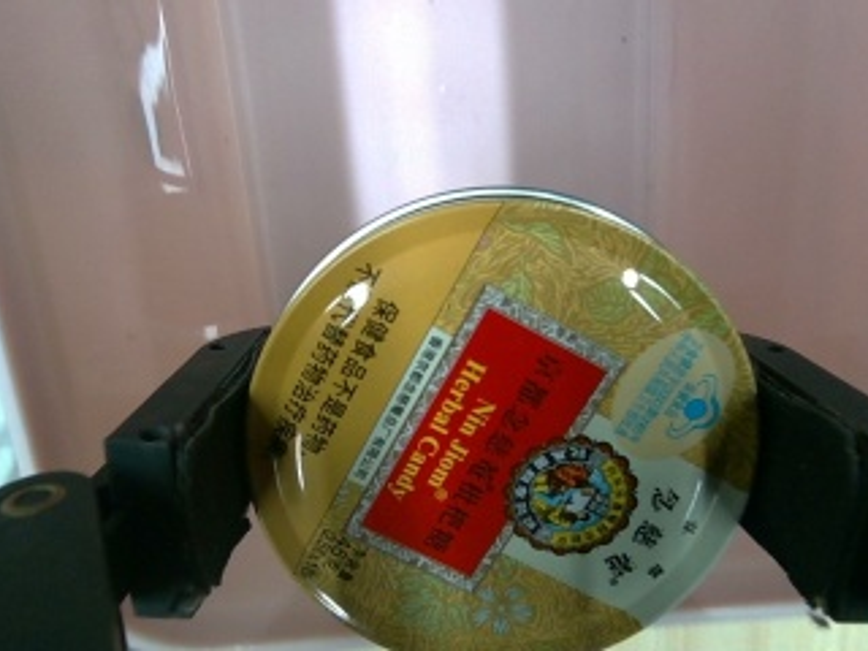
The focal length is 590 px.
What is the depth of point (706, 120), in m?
0.203
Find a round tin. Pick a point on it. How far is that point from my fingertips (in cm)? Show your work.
Where the fingertips would meet: pixel (479, 359), depth ≈ 11.2 cm
Round tin: pixel (503, 432), depth ≈ 6.9 cm
Forward = object depth − fingertip depth = 6.9 − 11.2 = -4.3 cm
Right of the fingertips ≈ -0.1 cm
Down from the fingertips ≈ 0.6 cm
Distance = √(forward² + right² + down²) = √((-4.3)² + (-0.1)² + 0.6²) = 4.3 cm
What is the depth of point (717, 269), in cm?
21.8
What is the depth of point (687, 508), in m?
0.072
